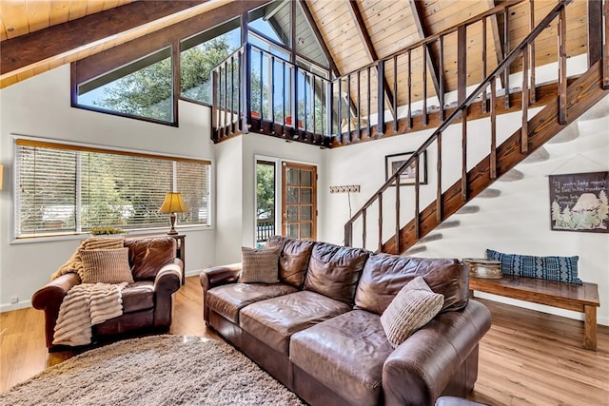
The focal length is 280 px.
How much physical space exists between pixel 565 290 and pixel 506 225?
968 millimetres

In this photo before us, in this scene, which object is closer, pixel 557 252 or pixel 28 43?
pixel 28 43

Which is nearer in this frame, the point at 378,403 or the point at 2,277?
the point at 378,403

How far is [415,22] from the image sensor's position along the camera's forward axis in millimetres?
4324

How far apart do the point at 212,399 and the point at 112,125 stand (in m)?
3.87

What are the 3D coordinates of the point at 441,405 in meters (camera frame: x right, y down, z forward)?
(0.53, 0.79, 1.08)

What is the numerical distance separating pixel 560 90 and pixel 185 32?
511 centimetres

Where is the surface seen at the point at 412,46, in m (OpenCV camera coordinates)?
(1.39, -2.02, 3.56)

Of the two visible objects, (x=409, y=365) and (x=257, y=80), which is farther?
(x=257, y=80)

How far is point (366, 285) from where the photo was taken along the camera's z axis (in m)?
2.20

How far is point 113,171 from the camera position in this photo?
13.1 feet

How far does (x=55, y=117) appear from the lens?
11.6 ft

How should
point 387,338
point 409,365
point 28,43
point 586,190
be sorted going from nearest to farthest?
point 409,365
point 387,338
point 28,43
point 586,190

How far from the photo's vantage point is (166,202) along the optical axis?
389 cm

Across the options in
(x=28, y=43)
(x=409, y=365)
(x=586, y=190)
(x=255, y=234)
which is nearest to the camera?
(x=409, y=365)

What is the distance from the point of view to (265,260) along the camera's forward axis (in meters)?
2.91

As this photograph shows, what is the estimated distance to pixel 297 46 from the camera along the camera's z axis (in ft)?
18.2

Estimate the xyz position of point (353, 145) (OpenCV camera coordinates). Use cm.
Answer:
(89, -104, 503)

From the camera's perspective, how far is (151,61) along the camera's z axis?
439 cm

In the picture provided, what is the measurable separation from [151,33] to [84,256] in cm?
350

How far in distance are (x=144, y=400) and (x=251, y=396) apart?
682mm

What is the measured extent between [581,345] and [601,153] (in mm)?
1919

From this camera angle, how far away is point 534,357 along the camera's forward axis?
2297 millimetres
